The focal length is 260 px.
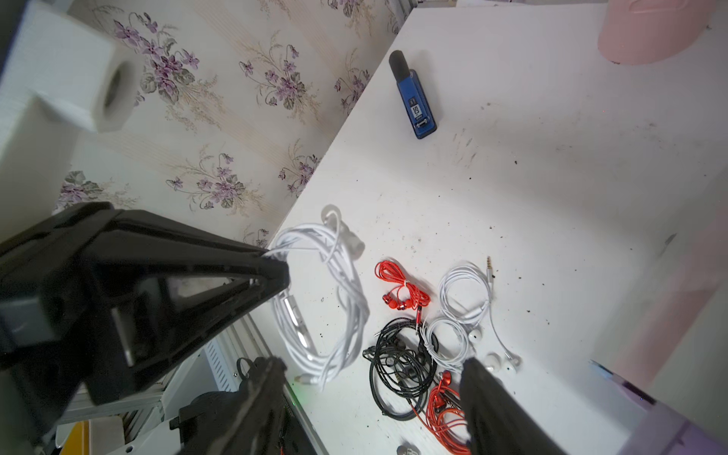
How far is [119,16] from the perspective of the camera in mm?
334

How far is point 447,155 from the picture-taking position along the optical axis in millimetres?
403

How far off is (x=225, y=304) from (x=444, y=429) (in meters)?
0.285

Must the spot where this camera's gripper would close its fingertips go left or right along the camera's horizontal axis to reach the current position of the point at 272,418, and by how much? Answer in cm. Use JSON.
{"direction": "left", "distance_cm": 2.7}

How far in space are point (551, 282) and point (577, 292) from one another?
0.076 ft

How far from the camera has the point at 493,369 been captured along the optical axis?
0.923ft

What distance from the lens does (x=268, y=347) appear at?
47.3 centimetres

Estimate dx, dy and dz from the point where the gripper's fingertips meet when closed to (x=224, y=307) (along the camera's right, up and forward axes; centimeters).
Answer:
(-7.2, 1.3, 3.3)

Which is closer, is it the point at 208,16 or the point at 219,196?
the point at 208,16

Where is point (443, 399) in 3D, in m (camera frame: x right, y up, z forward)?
(0.090, -0.189, 0.298)

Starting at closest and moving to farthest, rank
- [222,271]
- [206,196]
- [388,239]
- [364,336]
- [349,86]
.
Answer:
[222,271] → [364,336] → [388,239] → [206,196] → [349,86]

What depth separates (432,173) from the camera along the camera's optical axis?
40.8 centimetres

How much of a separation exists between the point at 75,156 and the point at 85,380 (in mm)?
432

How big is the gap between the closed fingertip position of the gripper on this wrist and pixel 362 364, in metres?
0.306

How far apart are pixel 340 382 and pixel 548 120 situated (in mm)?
448

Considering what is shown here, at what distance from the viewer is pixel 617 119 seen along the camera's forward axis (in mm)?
303

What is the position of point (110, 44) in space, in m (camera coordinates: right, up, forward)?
(-0.089, 0.059, 0.088)

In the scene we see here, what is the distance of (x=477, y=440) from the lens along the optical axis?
0.219 feet

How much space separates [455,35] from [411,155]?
0.235 m

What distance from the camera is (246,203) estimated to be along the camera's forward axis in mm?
559

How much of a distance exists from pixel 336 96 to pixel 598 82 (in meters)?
0.464

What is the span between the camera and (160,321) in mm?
110

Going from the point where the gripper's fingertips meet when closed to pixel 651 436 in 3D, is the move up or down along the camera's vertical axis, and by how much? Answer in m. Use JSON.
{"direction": "down", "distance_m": 0.027}

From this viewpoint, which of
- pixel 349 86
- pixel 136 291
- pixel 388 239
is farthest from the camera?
pixel 349 86

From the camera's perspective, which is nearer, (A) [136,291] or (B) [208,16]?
(A) [136,291]

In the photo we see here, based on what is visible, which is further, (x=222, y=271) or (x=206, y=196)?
(x=206, y=196)

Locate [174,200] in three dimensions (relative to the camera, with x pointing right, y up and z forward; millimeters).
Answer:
(-353, 44, 469)
